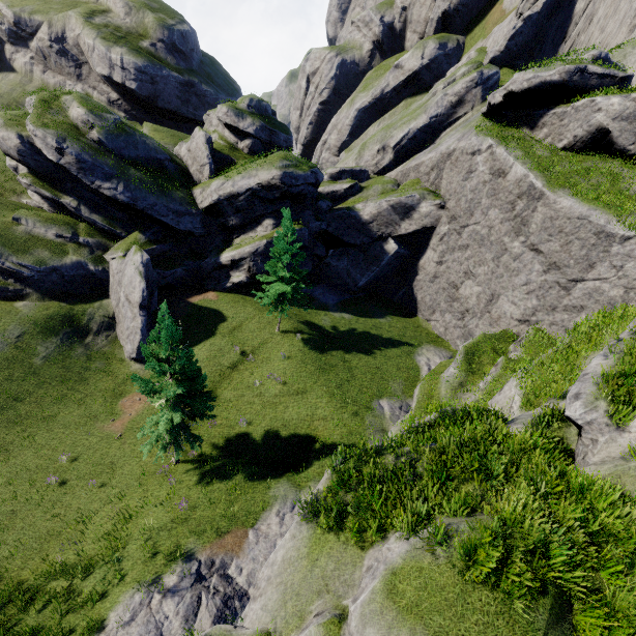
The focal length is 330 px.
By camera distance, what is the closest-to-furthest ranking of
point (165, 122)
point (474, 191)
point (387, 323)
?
point (474, 191) < point (387, 323) < point (165, 122)

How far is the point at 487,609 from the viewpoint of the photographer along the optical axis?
6.75 m

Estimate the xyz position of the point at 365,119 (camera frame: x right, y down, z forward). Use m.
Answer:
(8.12, -34.10, 56.95)

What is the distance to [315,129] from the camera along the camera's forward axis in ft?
206

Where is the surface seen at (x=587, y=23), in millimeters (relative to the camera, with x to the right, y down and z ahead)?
(32501, -35496, 39687)

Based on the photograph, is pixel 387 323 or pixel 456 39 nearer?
pixel 387 323

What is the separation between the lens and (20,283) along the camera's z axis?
28508mm

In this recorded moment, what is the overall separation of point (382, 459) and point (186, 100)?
183 ft

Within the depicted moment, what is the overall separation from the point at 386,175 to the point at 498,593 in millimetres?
41383

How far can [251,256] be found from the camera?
103 feet

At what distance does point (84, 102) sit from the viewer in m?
29.0

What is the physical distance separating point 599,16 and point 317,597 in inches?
2446

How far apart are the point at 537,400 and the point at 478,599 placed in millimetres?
11763

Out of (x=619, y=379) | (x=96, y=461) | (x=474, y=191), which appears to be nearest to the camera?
(x=619, y=379)

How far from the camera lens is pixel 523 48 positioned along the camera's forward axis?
139ft

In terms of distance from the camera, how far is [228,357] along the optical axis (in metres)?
27.8

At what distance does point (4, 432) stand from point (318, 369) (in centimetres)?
2138

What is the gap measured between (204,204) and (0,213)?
1774cm

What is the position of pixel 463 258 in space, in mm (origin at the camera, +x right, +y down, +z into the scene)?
(13499, -5532, 30603)

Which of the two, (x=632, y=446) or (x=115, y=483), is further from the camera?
(x=115, y=483)

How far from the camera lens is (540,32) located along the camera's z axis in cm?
4214

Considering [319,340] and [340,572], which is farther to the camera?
[319,340]

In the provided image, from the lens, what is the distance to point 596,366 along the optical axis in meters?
12.1
